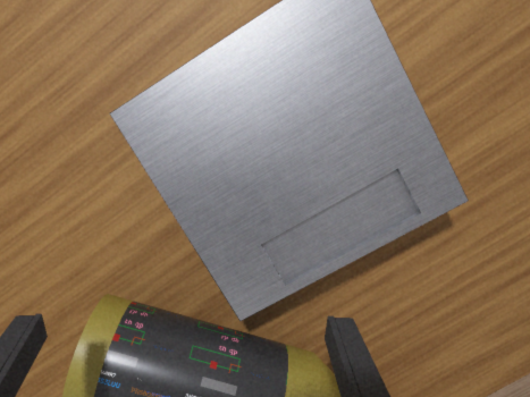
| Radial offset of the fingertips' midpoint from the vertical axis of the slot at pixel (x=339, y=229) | 70 mm |
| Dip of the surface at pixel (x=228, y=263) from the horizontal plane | 0° |
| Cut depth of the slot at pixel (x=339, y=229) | 4 mm |
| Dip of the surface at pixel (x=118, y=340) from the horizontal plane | 49° |
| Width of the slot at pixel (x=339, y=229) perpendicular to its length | 26 mm |
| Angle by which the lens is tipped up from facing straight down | 9° |
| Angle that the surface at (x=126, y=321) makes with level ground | 69° |
